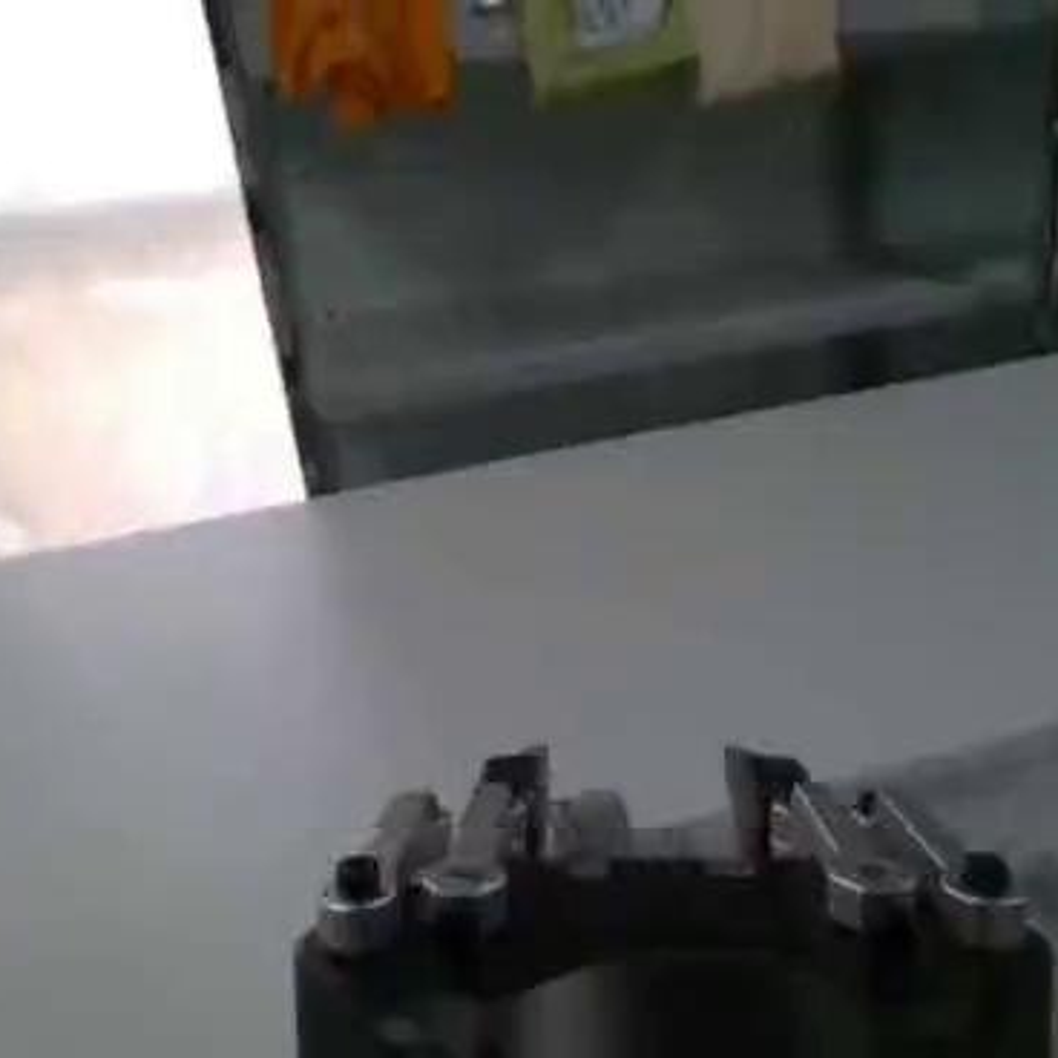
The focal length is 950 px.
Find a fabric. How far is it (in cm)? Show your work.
Pixel: (360, 50)
Edge pixels: (277, 64), (452, 64)
Span in the image = 452 − 277 = 175 px
True span ≈ 17.8 cm
Distance from the camera = focal length × true span ÷ span in the image = 950 × 17.8 ÷ 175 = 96.6 cm
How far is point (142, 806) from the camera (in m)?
0.318
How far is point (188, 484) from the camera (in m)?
1.654
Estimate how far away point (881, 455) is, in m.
0.555
